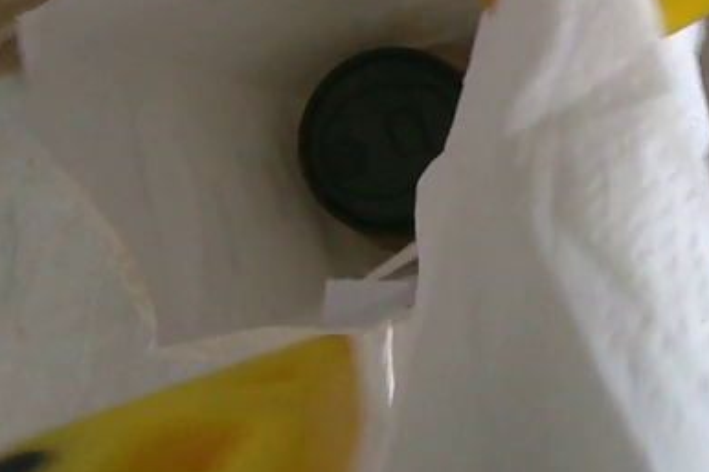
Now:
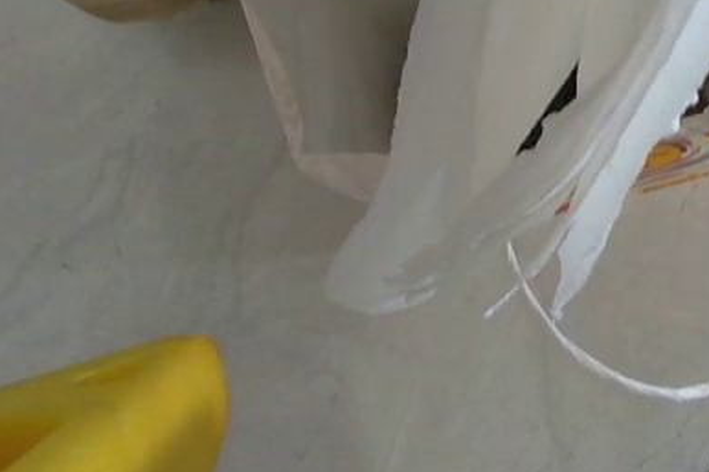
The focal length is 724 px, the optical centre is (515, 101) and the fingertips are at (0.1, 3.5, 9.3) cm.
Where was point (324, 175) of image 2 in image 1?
[190, 357]
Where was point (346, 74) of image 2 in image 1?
[211, 176]
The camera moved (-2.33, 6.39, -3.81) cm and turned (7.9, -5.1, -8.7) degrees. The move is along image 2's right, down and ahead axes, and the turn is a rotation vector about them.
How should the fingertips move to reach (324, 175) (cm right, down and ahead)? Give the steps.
In image 1: (190, 357)
Lens distortion: small
Corrected for the turn = (190, 357) rotated by (-7.9, 5.1, 8.7) degrees = (207, 413)
Shift in y = 413 - 175 = 238 px
Pixels from centre = 413 - 101 = 312 px
Depth = (focal length · move down - pixels from centre · move ahead) / shift = (724 · 6.39 - 312 · (-3.81)) / 238 = (4626.36 - (-1188.72)) / 238 = 5815.08 / 238 = 24.4 cm
Right of the camera = (x - centre x) · depth / focal length = (324 - 515) · 24.4 / 724 = -6.4 cm
Down from the camera = (y - centre y) · depth / focal length = (175 - 101) · 24.4 / 724 = 2.5 cm
From the fingertips = (right, down, depth) - fingertips = (-6.4, 2.5, 24.4) - (0.1, 3.5, 9.3) = (-6.5, -1.0, 15.1) cm
Is that point where the fingertips would close? no
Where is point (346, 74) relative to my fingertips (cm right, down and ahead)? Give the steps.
In image 1: (211, 176)
Lens distortion: small
Corrected for the turn = (211, 176) rotated by (-7.9, 5.1, 8.7) degrees = (264, 232)
Shift in y = 232 - 74 = 158 px
Pixels from centre = 232 - 101 = 131 px
Depth = (focal length · move down - pixels from centre · move ahead) / shift = (724 · 6.39 - 131 · (-3.81)) / 158 = (4626.36 - (-499.11)) / 158 = 5125.47 / 158 = 32.4 cm
Right of the camera = (x - centre x) · depth / focal length = (346 - 515) · 32.4 / 724 = -7.6 cm
Down from the camera = (y - centre y) · depth / focal length = (74 - 101) · 32.4 / 724 = -1.2 cm
From the fingertips = (right, down, depth) - fingertips = (-7.6, -1.2, 32.4) - (0.1, 3.5, 9.3) = (-7.7, -4.7, 23.1) cm
Is that point where the fingertips would close? no
